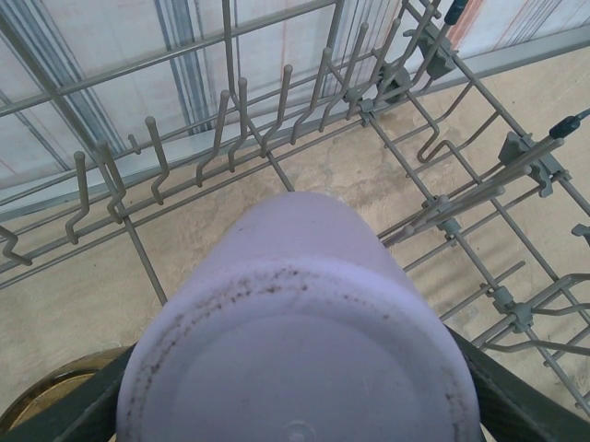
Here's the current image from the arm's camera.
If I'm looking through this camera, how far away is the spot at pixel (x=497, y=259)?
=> About 295 millimetres.
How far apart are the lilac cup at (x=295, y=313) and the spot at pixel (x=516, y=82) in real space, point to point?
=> About 430 millimetres.
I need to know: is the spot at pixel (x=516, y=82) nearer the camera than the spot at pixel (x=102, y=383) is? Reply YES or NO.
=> NO.
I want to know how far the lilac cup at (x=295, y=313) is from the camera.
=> About 56 millimetres.
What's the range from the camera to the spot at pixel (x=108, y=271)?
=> About 261 millimetres.
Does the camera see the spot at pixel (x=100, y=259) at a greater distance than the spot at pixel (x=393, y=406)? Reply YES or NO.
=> YES.
